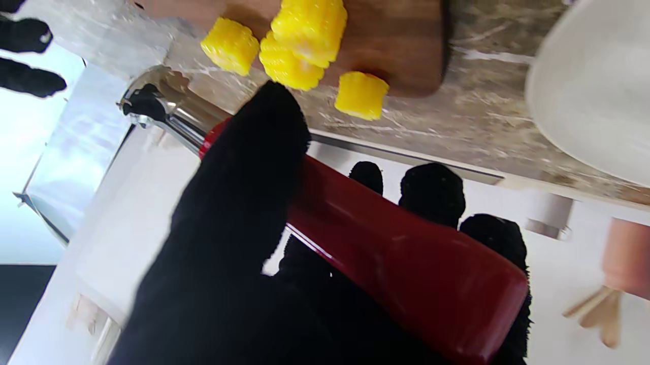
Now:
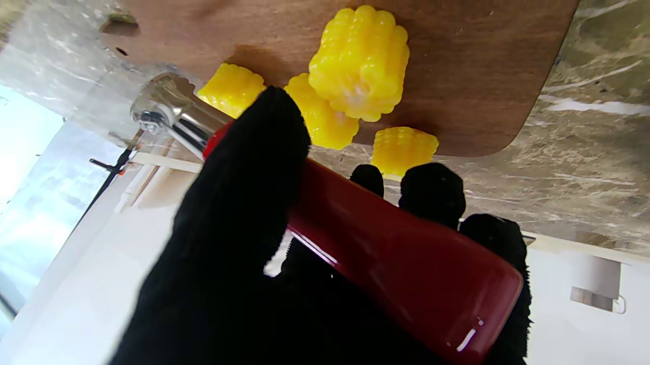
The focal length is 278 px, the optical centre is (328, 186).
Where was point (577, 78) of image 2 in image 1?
[473, 34]
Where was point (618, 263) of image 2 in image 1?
[571, 200]
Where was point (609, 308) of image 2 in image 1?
[556, 236]
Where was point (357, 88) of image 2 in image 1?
[305, 44]
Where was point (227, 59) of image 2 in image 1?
[221, 13]
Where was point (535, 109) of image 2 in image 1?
[454, 57]
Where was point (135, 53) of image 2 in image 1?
[150, 8]
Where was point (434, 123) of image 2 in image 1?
[383, 69]
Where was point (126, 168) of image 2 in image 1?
hidden
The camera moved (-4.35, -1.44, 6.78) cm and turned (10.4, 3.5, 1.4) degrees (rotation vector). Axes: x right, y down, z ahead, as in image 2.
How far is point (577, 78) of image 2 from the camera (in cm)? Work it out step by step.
Match in image 1: (473, 34)
Lens distortion: small
Corrected for the turn = (473, 34) rotated by (-10.4, -3.5, -1.4) degrees = (439, 94)
Disparity in x = 439 - 577 = -138 px
Pixels from centre = 439 - 328 = 111 px
Depth = (focal length * move right - pixels from centre * move ahead) / disparity = (278 * (-4.35) - 111 * 6.78) / (-138) = (-1209.3 - 752.58) / (-138) = -1961.88 / (-138) = 14.2 cm
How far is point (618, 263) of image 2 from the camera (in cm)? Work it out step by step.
Match in image 1: (571, 200)
Lens distortion: too large to triangulate
Depth ≈ 34.9 cm
